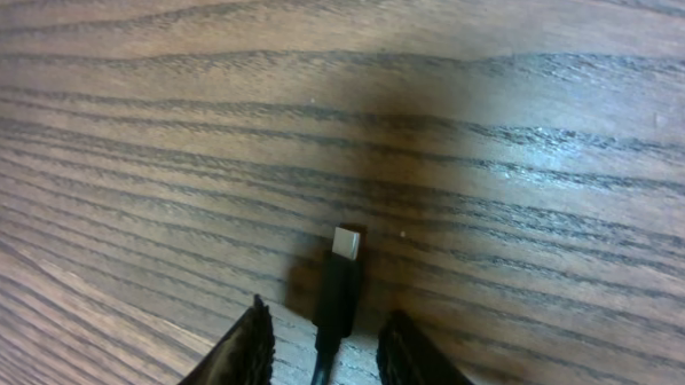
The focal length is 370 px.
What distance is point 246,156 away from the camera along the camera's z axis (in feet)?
0.35

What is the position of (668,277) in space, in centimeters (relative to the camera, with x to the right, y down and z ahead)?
(7.4, 1.9, 8.4)

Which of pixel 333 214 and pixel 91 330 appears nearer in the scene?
pixel 333 214

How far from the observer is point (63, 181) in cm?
12.4

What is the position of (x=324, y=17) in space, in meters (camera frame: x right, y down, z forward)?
(-0.005, -0.047, 0.099)

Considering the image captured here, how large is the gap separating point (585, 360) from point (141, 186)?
0.13 metres

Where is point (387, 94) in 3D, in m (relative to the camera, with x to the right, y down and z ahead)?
(0.012, -0.025, 0.096)

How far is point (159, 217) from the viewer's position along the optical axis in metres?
0.12

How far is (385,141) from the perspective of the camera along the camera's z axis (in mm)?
97

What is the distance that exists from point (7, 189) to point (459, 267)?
15.6 centimetres

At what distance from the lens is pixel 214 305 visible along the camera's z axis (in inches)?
4.44

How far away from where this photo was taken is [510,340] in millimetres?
93

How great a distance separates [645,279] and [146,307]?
0.14 meters

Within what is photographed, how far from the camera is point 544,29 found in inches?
3.41

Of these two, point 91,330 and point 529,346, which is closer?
point 529,346

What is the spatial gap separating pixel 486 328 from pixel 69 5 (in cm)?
15.9

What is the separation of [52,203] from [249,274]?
77mm

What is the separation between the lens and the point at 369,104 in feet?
0.32

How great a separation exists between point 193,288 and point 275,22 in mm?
83

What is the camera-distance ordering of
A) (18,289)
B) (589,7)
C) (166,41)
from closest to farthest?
1. (589,7)
2. (166,41)
3. (18,289)

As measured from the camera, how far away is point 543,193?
0.292 feet

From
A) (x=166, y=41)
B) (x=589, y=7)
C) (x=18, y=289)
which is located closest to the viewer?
(x=589, y=7)

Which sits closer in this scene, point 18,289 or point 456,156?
point 456,156
